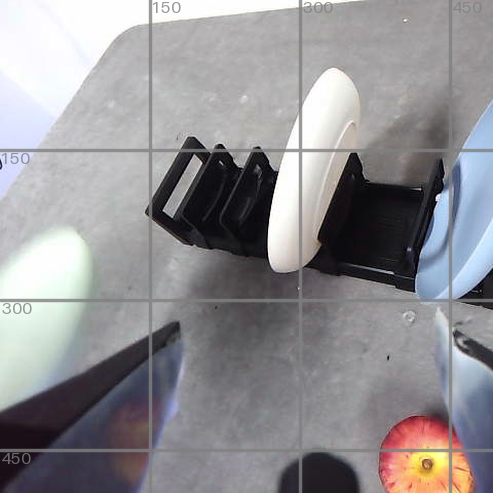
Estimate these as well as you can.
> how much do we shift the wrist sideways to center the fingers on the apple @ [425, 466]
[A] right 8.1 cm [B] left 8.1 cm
A
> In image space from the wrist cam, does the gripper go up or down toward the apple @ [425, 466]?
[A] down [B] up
A
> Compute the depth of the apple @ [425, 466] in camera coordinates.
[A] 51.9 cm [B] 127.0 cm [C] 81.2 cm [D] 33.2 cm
D
